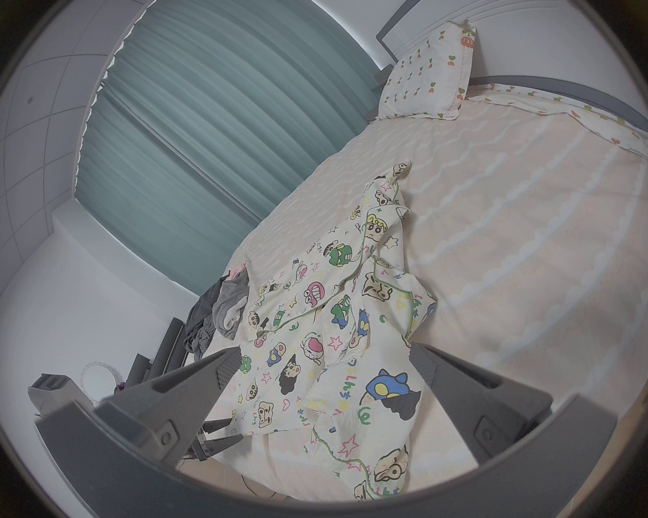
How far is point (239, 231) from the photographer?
5.944ft

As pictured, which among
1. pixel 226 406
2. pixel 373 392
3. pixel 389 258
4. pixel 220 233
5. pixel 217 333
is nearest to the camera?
pixel 373 392

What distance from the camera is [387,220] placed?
0.263 m

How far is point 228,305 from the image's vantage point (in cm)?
57.3

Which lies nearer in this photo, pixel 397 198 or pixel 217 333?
pixel 397 198

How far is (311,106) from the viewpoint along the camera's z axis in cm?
115.6

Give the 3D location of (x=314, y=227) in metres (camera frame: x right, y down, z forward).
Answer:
(-0.032, -0.102, 0.576)

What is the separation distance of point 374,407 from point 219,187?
6.067 ft

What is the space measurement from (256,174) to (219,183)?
0.365m

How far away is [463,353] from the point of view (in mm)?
140

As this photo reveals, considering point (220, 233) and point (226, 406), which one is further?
point (220, 233)

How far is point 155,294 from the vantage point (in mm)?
1792

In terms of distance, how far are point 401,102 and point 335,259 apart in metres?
0.806

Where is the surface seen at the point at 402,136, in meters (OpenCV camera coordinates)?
(0.278, -0.428, 0.531)

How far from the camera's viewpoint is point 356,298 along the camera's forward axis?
244mm

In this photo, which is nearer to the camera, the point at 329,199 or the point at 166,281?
the point at 329,199

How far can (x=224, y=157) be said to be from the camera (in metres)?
1.315

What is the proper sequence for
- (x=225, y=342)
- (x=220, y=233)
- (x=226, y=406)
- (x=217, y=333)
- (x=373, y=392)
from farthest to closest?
(x=220, y=233) > (x=217, y=333) > (x=225, y=342) > (x=226, y=406) > (x=373, y=392)

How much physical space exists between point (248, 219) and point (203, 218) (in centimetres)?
51.7

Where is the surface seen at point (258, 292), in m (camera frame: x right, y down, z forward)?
(-0.217, 0.111, 0.571)

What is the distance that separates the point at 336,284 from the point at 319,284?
3.9 cm

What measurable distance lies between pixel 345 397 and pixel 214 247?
220.1 centimetres

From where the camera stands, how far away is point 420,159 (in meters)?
0.374
